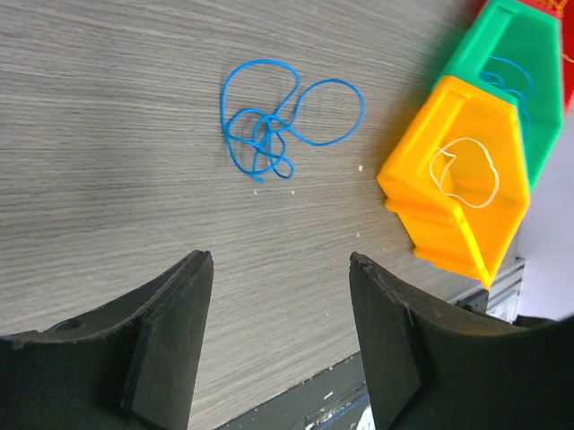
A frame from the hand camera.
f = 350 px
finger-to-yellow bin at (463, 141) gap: 29.2 cm
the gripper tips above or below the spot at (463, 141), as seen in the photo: below
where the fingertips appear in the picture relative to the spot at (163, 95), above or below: below
